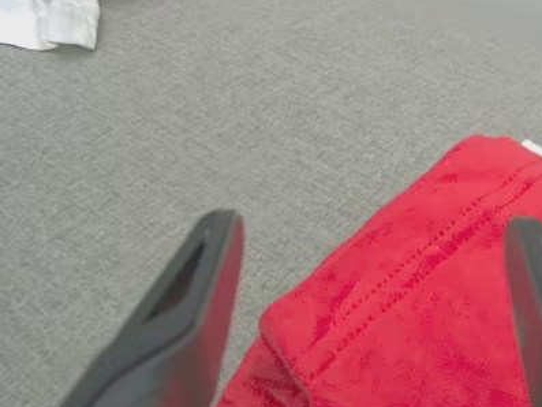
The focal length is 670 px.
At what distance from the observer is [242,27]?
1.165 feet

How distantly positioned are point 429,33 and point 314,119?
0.117m

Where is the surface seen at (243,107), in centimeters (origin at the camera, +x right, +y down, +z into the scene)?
(-1.1, -4.2, 29.4)

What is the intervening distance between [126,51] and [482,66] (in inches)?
6.92

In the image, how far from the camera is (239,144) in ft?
0.899

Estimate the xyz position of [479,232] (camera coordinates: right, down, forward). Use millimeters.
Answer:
(54, 7, 166)

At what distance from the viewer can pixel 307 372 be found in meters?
0.142

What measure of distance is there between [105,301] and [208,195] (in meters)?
0.055

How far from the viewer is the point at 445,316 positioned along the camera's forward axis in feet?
0.480

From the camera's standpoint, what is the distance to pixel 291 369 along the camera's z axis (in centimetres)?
14.4

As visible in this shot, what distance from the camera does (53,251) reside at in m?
0.236

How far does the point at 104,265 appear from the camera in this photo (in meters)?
0.229

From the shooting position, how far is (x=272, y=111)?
0.290 metres

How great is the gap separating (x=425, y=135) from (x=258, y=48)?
10.6cm

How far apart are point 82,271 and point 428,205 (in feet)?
0.387

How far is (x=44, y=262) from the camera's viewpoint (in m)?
0.232

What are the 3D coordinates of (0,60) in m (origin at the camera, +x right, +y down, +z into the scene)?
(-0.124, -0.067, 0.333)
